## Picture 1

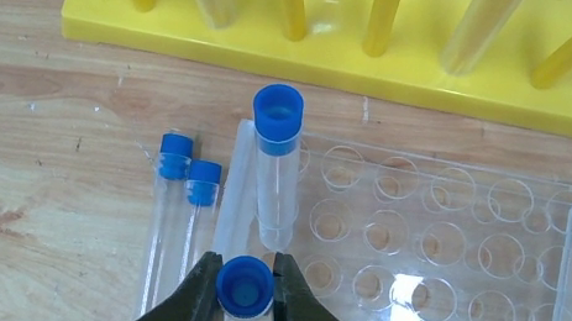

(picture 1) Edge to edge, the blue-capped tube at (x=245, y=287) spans 1.3 centimetres.
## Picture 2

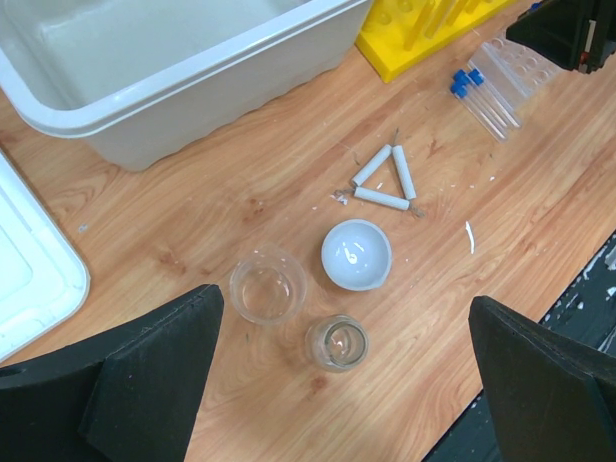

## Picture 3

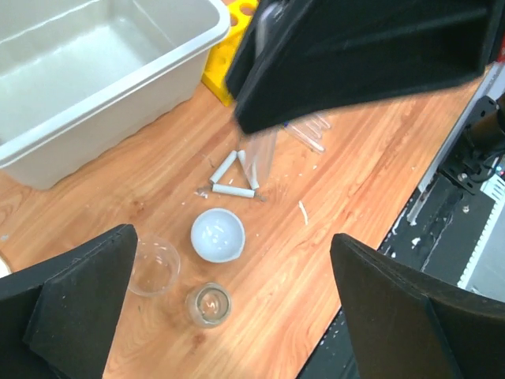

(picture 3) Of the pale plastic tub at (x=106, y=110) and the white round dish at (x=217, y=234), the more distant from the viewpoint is the white round dish.
